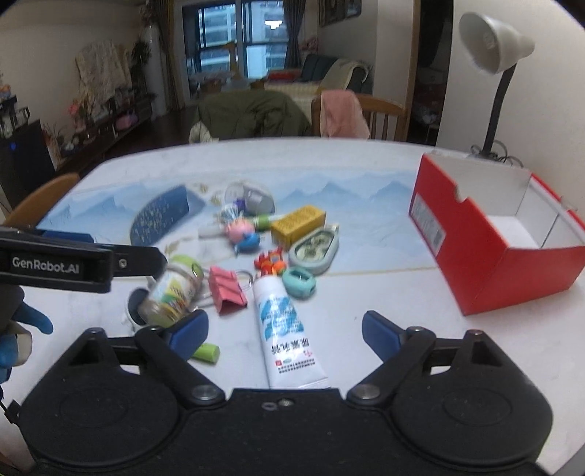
Q1. What's the depth of the spot at 292,100 in this frame?
A1. It's 1147 millimeters away.

Q2. Give the 3D distance separating the spot at 388,250 and the spot at 407,182.
A2. 222 millimeters

Q3. Could you estimate how far the spot at 138,140 is from the camera?
A3. I'd estimate 3071 millimeters.

Q4. Distance from camera: which is greater, the spot at 65,158 or the spot at 407,182?
A4. Probably the spot at 65,158.

Q5. Please report the distance between the lens and the spot at 388,250.
A5. About 354 millimeters.

